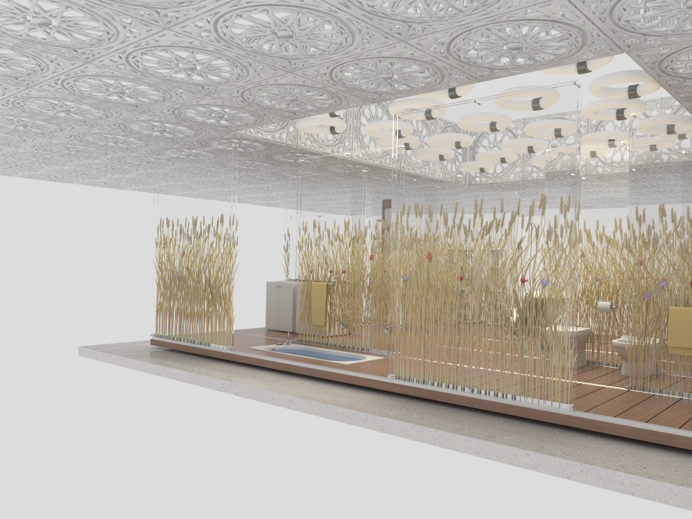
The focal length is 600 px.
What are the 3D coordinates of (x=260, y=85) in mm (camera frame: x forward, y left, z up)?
(5679, 810, 1649)

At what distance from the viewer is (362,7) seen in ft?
12.8

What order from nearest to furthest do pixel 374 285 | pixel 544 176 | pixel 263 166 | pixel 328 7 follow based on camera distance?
pixel 328 7, pixel 544 176, pixel 374 285, pixel 263 166

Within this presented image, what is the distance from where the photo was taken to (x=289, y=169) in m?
10.8

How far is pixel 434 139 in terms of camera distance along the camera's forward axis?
5.58 metres

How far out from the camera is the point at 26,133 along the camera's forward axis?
26.7 ft

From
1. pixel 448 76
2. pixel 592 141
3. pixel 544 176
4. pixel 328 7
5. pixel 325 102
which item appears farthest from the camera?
pixel 592 141

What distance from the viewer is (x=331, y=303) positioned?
8070 millimetres

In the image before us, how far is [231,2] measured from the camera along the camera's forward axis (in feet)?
12.7

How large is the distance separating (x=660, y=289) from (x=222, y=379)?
445 centimetres

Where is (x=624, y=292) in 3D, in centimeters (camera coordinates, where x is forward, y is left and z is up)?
(682, -316, -37)

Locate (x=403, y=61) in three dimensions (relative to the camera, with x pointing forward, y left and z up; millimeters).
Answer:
(4912, -468, 1626)

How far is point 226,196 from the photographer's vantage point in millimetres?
7591

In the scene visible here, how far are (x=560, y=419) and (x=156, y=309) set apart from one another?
5.88 meters

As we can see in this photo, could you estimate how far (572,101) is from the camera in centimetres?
474

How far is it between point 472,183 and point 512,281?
0.94 m

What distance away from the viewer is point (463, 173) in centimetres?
537

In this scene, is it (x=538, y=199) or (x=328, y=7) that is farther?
(x=538, y=199)

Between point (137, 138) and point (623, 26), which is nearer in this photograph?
point (623, 26)

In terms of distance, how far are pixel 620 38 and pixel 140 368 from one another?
6.35 metres

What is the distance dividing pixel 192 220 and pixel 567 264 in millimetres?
5090

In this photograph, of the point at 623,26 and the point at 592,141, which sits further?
the point at 592,141

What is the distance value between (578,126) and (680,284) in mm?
1797
